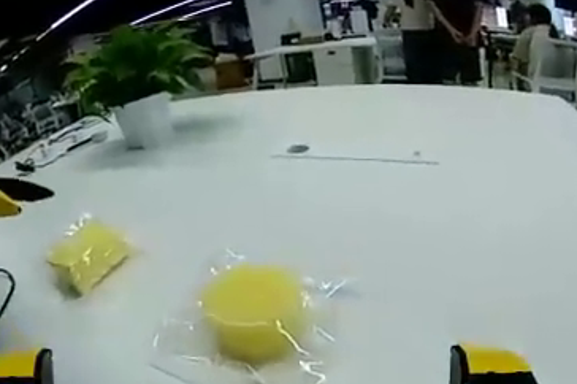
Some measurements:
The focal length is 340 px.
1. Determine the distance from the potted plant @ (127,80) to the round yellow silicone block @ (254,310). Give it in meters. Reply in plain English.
The distance from the potted plant @ (127,80) to the round yellow silicone block @ (254,310) is 0.690 meters.
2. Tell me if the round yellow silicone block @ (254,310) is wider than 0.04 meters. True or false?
True
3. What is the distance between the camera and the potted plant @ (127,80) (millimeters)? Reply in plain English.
The range from the camera to the potted plant @ (127,80) is 725 millimeters.
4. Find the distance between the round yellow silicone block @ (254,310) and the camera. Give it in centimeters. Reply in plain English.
The camera sees the round yellow silicone block @ (254,310) at a depth of 23.3 centimeters.
